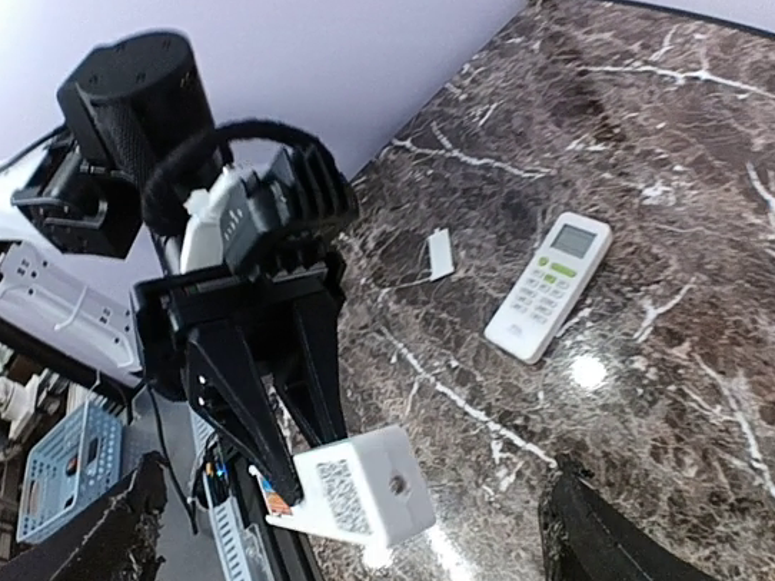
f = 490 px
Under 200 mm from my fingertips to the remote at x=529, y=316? nope
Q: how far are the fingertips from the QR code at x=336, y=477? Approximately 56 mm.
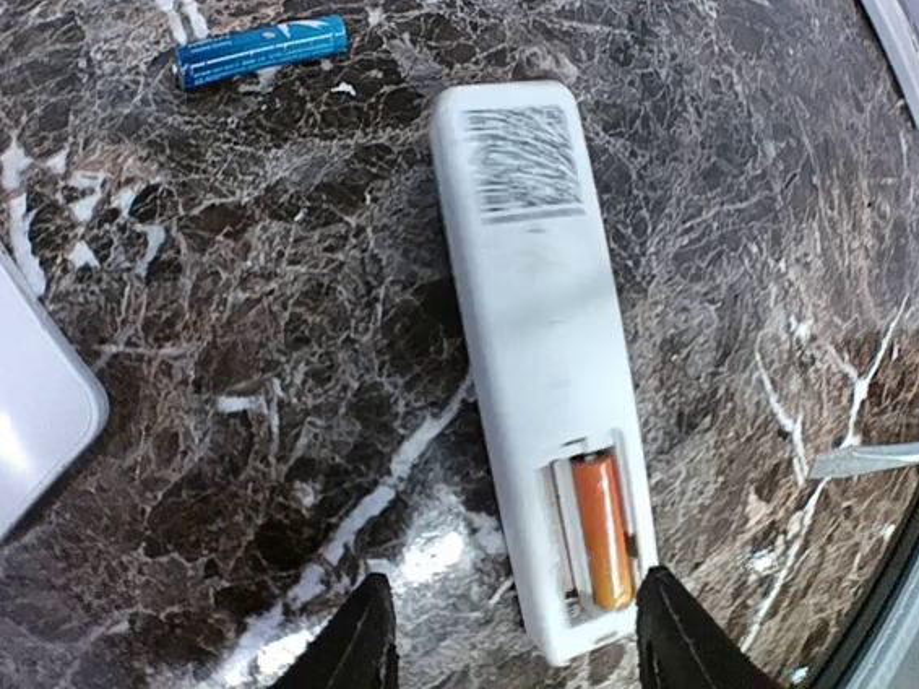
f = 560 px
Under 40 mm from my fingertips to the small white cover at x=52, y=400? nope
